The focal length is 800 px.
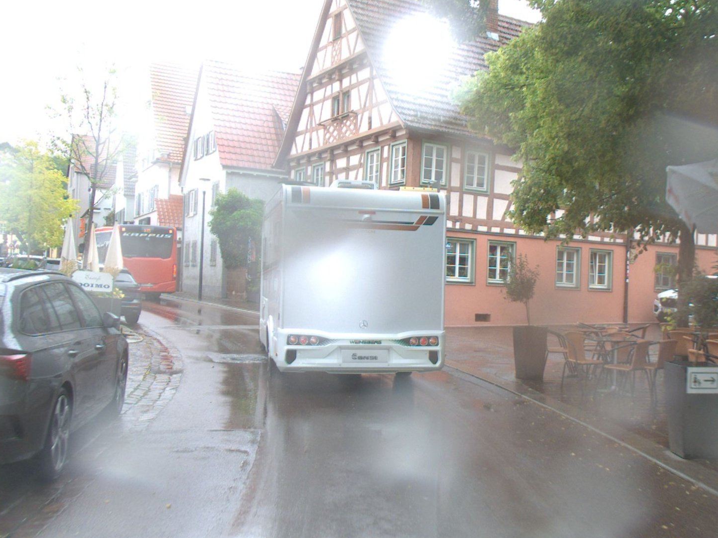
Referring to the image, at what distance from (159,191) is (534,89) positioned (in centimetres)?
3986

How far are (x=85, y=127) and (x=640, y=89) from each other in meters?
13.0

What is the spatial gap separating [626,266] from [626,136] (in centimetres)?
1529

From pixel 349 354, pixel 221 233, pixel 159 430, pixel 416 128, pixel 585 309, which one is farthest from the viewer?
pixel 221 233

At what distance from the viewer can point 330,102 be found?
27.4 meters

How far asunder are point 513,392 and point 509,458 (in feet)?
12.5

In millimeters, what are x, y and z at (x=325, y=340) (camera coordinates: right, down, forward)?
(-420, 860, 10113)

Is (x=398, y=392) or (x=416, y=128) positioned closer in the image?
(x=398, y=392)

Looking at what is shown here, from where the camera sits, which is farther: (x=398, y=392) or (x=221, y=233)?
(x=221, y=233)

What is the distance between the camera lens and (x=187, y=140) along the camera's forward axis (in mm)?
42871

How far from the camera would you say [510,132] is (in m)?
16.2

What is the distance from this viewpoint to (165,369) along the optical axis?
506 inches

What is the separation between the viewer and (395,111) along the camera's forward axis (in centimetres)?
2284

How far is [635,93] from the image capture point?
10.9 m

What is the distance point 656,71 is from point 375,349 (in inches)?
195

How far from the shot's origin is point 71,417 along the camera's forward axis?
5.32m

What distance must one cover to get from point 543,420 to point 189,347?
9.26 meters

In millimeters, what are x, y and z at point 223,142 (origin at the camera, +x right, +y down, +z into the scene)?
(-6348, -5667, 38012)

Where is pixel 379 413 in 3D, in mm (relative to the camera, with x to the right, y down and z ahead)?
(259, 1737, 10063)

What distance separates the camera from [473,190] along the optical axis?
77.8 feet

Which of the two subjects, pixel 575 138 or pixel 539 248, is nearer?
pixel 575 138

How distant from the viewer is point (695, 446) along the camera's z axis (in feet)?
21.3

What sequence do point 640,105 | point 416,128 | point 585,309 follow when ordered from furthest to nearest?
1. point 585,309
2. point 416,128
3. point 640,105
